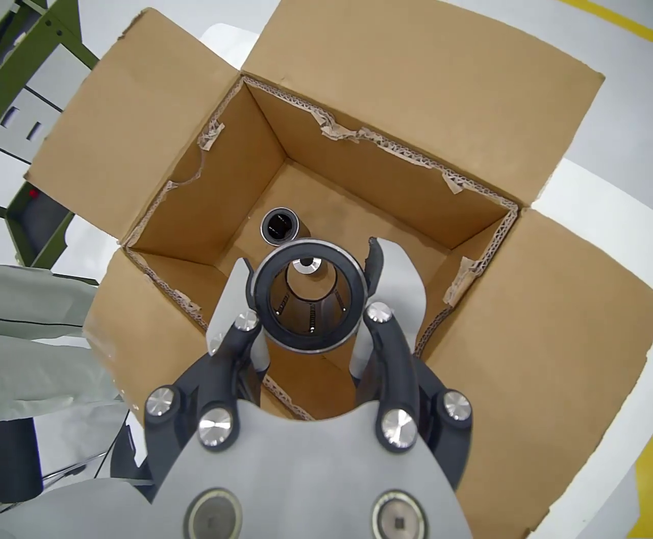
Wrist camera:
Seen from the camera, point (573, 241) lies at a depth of 6.2 inches.
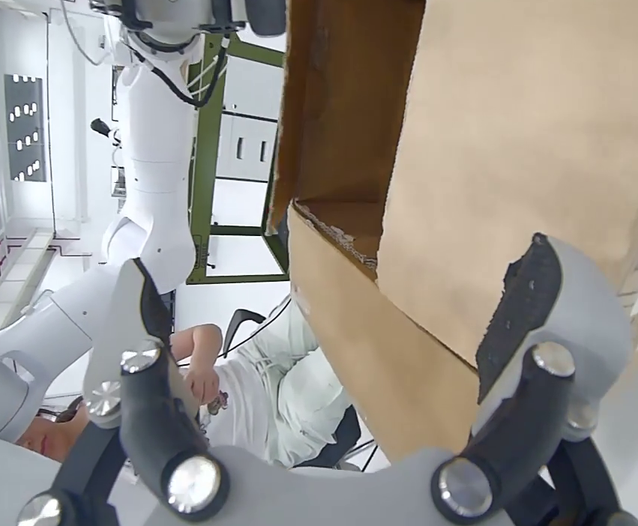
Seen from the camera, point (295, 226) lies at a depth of 14.8 inches.
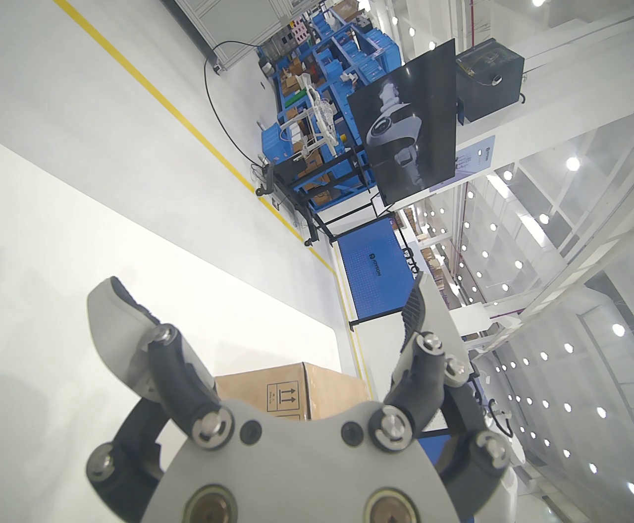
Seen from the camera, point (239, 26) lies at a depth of 83.4 inches.
